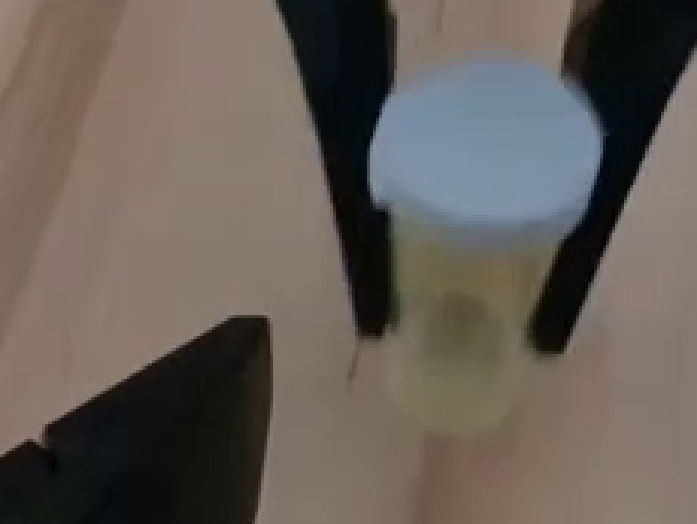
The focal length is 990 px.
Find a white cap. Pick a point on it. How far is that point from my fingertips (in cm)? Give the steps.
Where the fingertips would meet: at (515, 379), depth: about 11.0 cm
White cap: at (489, 125), depth: about 11.6 cm
Ahead = object depth - fingertip depth = 11.6 - 11.0 = 0.6 cm
Right of the fingertips: about -0.2 cm
Down from the fingertips: about -2.9 cm
Total distance = sqrt(ahead^2 + right^2 + down^2) = sqrt(0.6^2 + (-0.2)^2 + (-2.9)^2) = 3.0 cm
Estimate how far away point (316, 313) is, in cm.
26.1
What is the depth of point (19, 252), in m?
0.27
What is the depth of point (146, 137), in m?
0.28
